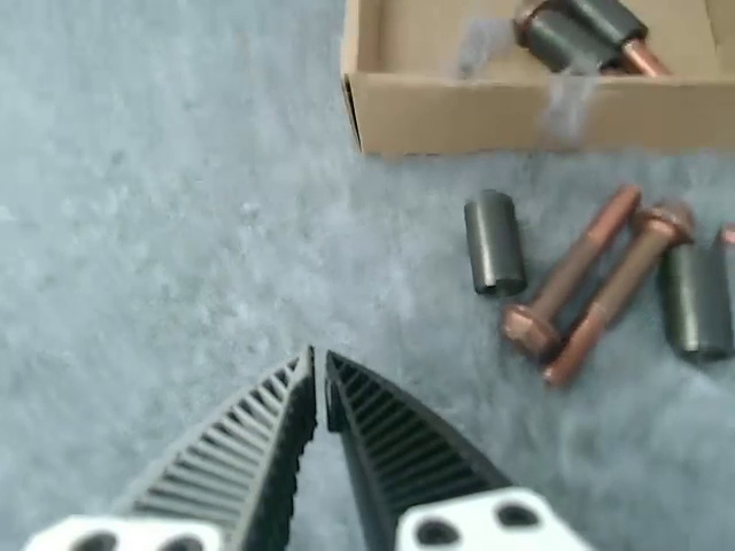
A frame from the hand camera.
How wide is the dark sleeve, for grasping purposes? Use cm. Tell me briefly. Close to 1.8 centimetres.
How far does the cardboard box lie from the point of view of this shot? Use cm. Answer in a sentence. The depth is 18.8 centimetres.
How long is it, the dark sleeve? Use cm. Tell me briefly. Around 3.7 centimetres, longest side.
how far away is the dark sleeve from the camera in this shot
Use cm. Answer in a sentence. The dark sleeve sits about 17.4 centimetres away.
